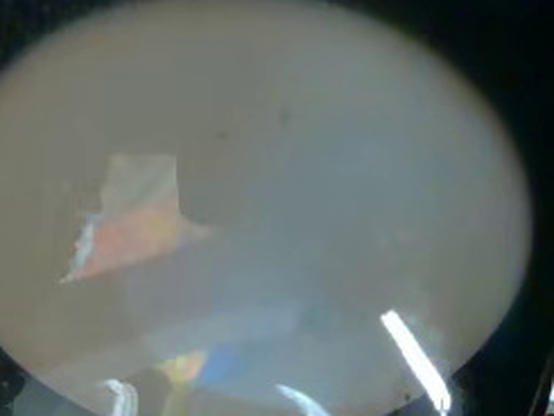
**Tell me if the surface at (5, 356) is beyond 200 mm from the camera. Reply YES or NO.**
NO.

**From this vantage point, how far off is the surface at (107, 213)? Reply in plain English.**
The surface at (107, 213) appears at a camera distance of 73 mm.

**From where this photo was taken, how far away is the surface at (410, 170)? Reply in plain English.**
The picture puts the surface at (410, 170) at a depth of 70 mm.

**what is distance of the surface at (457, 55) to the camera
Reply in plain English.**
In camera coordinates, the surface at (457, 55) has a depth of 65 mm.

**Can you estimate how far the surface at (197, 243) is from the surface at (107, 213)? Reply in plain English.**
distance from the surface at (107, 213) to the surface at (197, 243) is roughly 10 mm

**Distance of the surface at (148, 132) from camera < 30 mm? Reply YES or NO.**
NO.

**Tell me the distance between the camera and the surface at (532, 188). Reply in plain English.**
From the viewpoint of this photo, the surface at (532, 188) is 72 mm away.

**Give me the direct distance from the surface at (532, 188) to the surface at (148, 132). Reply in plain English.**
The estimated distance from the surface at (148, 132) to the surface at (532, 188) is 37 mm.

